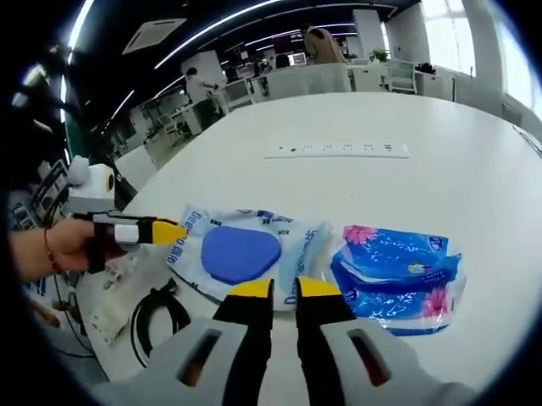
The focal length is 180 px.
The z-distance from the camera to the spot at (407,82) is 1.839 m.
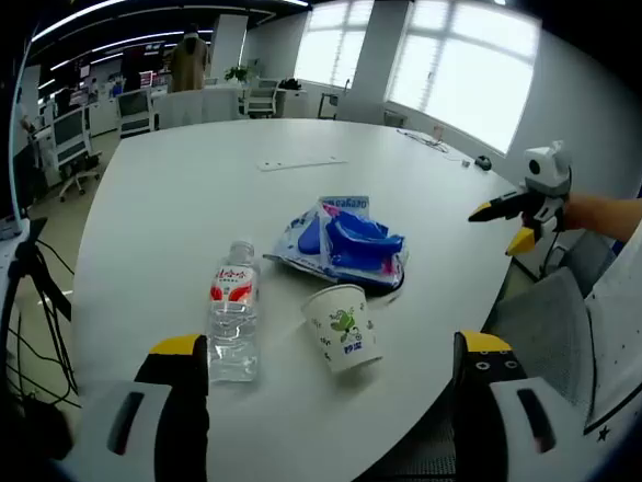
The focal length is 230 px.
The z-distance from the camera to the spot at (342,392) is 0.202 m.
